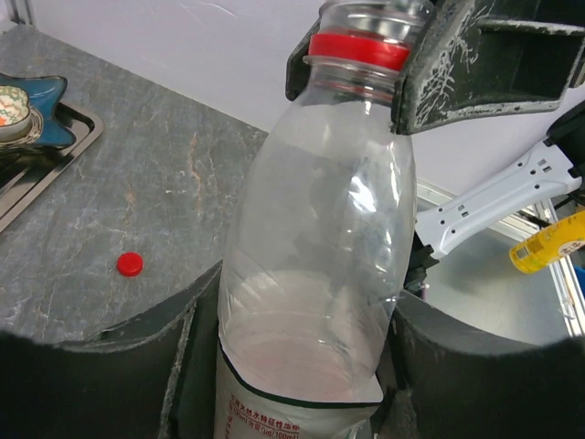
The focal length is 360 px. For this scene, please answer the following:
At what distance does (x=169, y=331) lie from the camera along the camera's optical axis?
77 millimetres

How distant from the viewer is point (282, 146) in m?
0.091

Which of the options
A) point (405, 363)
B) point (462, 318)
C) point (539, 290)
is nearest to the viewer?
point (405, 363)

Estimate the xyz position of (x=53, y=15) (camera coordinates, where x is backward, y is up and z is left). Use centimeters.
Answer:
(-67.5, 39.1, 46.6)

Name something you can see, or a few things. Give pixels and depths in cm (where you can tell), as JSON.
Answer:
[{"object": "blue star-shaped dish", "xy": [37, 110], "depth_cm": 52.0}, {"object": "clear bottle", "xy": [320, 230]}, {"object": "red ring", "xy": [356, 48]}, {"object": "table", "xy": [164, 201], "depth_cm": 55.6}]

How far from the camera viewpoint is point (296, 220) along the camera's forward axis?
8.7 cm

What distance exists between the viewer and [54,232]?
18.45 inches

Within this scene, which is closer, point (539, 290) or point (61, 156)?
point (61, 156)

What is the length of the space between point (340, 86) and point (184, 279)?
0.459 meters

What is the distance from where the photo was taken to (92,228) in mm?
491

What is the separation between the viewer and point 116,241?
1.618 ft

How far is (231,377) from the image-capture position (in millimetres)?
90

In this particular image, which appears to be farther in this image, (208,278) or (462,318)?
(462,318)

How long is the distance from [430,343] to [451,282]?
0.683 metres

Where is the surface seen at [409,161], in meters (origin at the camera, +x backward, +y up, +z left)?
(-0.091, 0.015, -0.028)

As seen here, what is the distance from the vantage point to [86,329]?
16.60 inches

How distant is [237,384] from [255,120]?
2.273 feet
